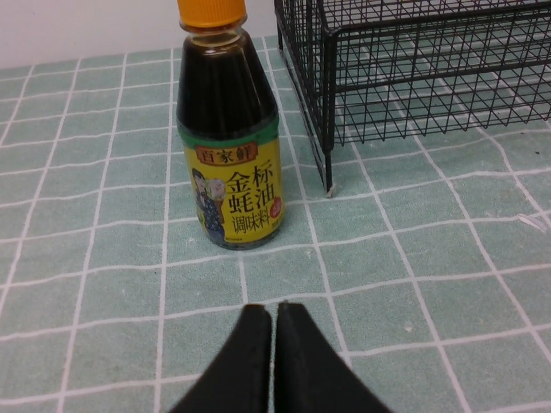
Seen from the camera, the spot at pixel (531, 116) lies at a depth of 16.3 inches.
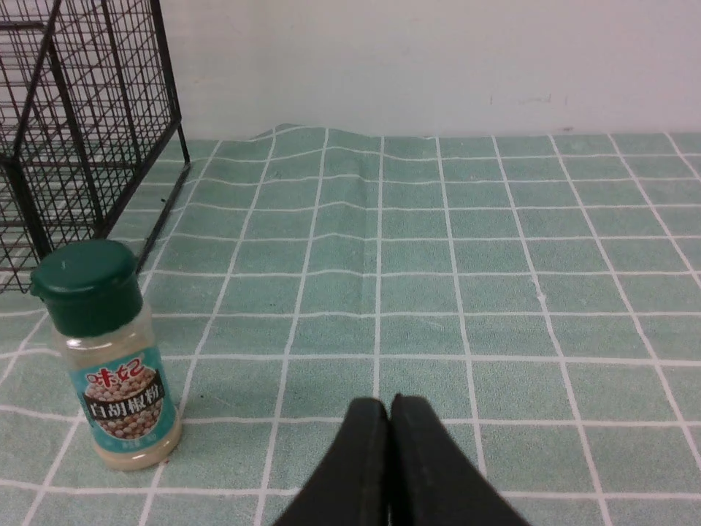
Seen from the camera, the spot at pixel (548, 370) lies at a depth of 13.6 inches.
